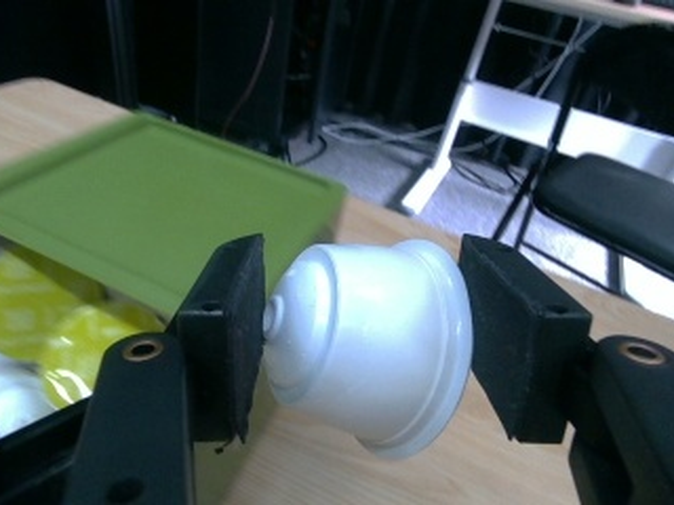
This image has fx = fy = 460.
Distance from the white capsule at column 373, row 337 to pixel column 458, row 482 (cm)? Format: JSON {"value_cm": 22.6}
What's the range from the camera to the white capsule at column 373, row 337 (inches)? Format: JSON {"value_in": 3.0}
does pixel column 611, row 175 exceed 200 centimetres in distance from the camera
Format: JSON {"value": false}
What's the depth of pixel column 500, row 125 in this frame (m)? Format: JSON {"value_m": 1.707}
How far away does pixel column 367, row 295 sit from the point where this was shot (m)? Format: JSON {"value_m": 0.078}
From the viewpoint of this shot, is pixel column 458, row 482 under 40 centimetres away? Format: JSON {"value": true}
